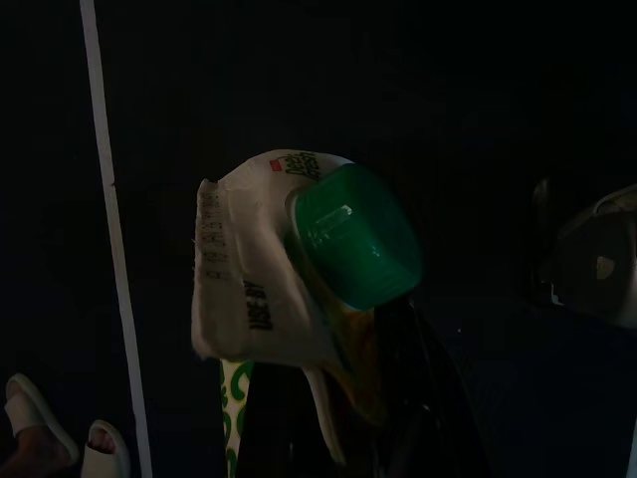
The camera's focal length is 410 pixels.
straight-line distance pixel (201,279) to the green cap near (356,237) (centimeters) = 2.5
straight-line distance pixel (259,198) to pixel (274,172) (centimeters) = 0.9
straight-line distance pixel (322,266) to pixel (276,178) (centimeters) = 2.5
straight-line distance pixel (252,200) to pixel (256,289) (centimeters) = 2.3
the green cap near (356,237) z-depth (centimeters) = 6.5
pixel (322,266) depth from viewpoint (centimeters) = 6.9
